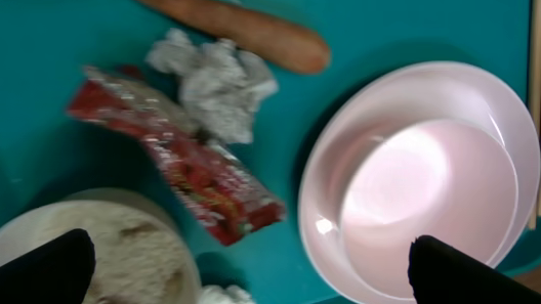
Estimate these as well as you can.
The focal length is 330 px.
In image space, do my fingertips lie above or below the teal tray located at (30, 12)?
below
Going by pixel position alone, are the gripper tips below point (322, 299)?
no
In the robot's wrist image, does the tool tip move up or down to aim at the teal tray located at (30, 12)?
up
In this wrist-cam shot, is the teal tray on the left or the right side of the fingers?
left
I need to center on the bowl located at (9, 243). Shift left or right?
left
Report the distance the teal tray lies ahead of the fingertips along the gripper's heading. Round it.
13 centimetres
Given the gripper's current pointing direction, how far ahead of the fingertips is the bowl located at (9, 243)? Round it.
6 centimetres
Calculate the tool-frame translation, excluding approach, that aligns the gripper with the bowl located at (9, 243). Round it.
left 13 centimetres; down 6 centimetres
